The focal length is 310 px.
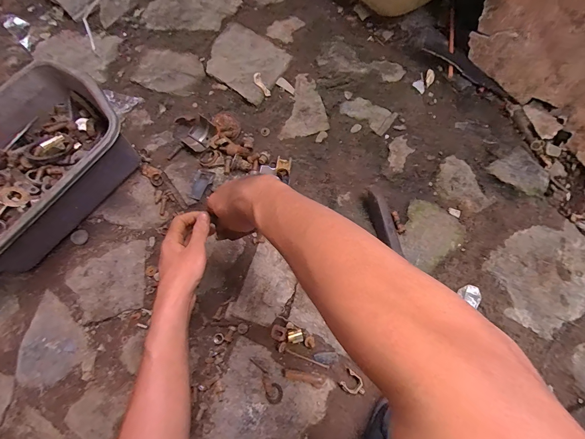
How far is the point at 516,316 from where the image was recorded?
510 millimetres

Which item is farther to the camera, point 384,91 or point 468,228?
point 384,91

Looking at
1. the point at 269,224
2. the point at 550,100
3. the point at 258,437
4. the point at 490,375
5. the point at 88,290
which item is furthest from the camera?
the point at 550,100

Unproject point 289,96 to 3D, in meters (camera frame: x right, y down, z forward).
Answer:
(-0.005, -0.254, 0.633)

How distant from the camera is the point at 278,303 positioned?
1.691ft

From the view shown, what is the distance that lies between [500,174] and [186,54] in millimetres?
674

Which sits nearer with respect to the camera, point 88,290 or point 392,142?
point 88,290

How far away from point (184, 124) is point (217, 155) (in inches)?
3.89

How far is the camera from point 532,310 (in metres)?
0.509

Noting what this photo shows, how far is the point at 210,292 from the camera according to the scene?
1.733ft

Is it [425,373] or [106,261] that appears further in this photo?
[106,261]

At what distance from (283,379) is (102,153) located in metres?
0.447

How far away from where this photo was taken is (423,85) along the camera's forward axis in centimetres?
64.5

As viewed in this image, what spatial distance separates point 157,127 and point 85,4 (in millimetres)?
329

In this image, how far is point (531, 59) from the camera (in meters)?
0.580

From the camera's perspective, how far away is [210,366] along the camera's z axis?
493 mm

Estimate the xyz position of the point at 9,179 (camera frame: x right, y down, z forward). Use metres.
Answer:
(-0.468, -0.065, 0.508)

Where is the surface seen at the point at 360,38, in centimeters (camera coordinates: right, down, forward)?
(15.0, -39.9, 67.7)

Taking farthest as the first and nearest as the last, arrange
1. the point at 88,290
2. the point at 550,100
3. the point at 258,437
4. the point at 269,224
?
the point at 550,100, the point at 88,290, the point at 258,437, the point at 269,224

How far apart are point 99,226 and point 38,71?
10.88 inches

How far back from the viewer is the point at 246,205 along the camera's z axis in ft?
0.999

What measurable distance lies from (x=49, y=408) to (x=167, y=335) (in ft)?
1.037

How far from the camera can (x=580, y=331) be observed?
503 millimetres
